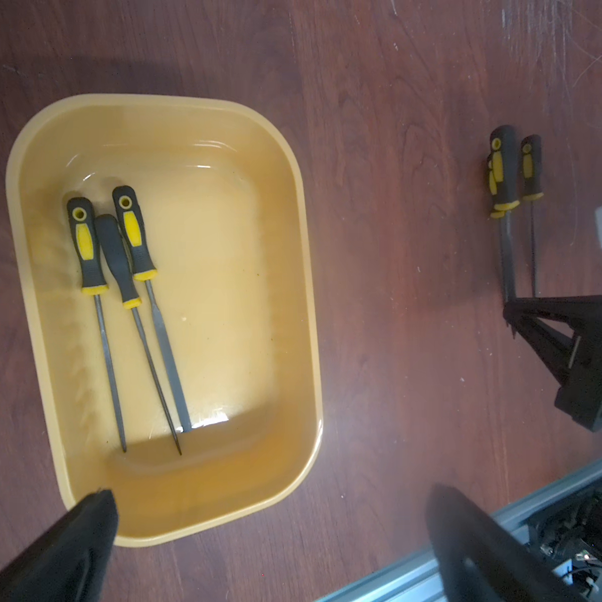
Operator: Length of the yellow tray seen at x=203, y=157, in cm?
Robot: 25.3 cm
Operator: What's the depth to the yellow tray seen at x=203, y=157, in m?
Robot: 0.259 m
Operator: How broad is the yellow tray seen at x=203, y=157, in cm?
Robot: 16.5 cm
